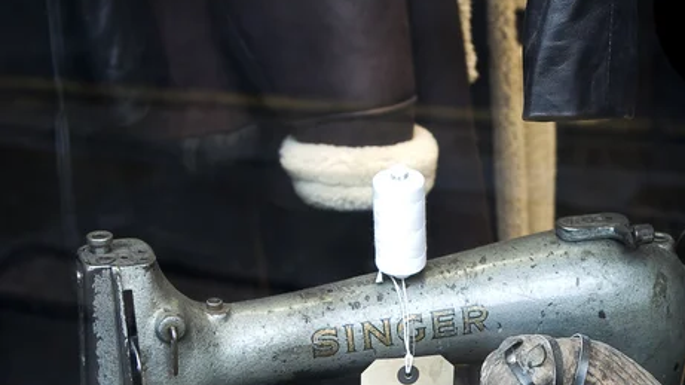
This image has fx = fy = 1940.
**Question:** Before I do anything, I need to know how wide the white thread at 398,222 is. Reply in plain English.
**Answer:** Measured across, the white thread at 398,222 comes to 0.04 m.

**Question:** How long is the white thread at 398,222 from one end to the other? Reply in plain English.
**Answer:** End to end, the white thread at 398,222 spans about 0.08 m.

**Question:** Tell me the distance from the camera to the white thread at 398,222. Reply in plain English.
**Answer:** Along the camera's viewing axis, the white thread at 398,222 is 1.36 m out.

